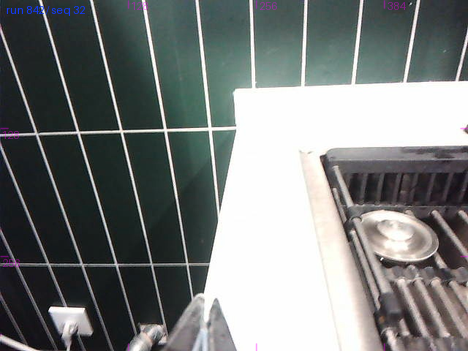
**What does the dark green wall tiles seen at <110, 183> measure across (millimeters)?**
roughly 70 mm

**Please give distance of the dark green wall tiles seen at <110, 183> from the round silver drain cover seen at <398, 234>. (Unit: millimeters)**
roughly 499 mm

